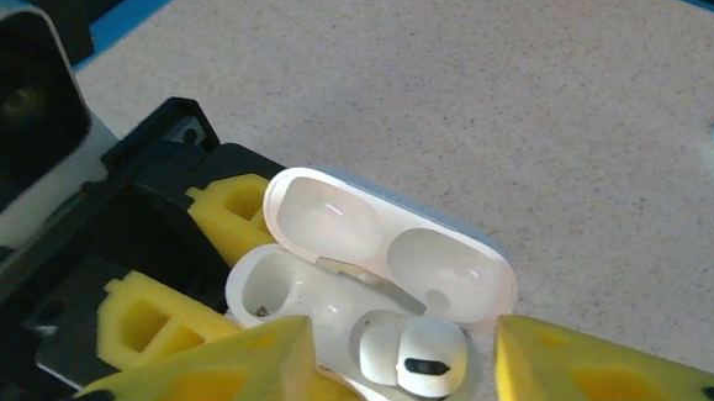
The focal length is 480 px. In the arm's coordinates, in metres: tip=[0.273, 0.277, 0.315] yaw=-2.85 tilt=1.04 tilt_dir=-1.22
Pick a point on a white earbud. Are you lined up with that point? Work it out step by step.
White earbud: at (413, 353)
Where the gripper would land if it went straight down: (406, 346)
Gap right in the image ~ 0.002 m
Gap up in the image ~ -0.002 m
Image right, in the arm's axes = (cos(yaw), sin(yaw)) = (cos(-2.85), sin(-2.85)) = (-0.958, -0.287)
Image up, in the arm's axes = (-sin(yaw), cos(yaw)) = (0.287, -0.958)
Move = gap right * image right + gap up * image up = 0.002 * (-0.958, -0.287) + (-0.002) * (0.287, -0.958) = (-0.002, 0.001) m
New position = tip + move = (0.273, 0.277) + (-0.002, 0.001) = (0.271, 0.278) m
Length of the move = sqrt((-0.002)**2 + 0.001**2) = 0.002 m
Lined up (within 0.02 m)? 0.002 < 0.02, so yes
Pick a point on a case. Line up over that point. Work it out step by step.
Case: at (296, 291)
Where the gripper would land if it went straight down: (406, 346)
Gap right in the image ~ -0.025 m
Gap up in the image ~ 0.014 m
Image right, in the arm's axes = (cos(yaw), sin(yaw)) = (cos(-2.85), sin(-2.85)) = (-0.958, -0.287)
Image up, in the arm's axes = (-sin(yaw), cos(yaw)) = (0.287, -0.958)
Move = gap right * image right + gap up * image up = -0.025 * (-0.958, -0.287) + 0.014 * (0.287, -0.958) = (0.028, -0.006) m
New position = tip + move = (0.273, 0.277) + (0.028, -0.006) = (0.301, 0.271) m
Length of the move = sqrt(0.028**2 + (-0.006)**2) = 0.029 m
Lined up to begin with (within 0.02 m)? 0.029 >= 0.02, so no
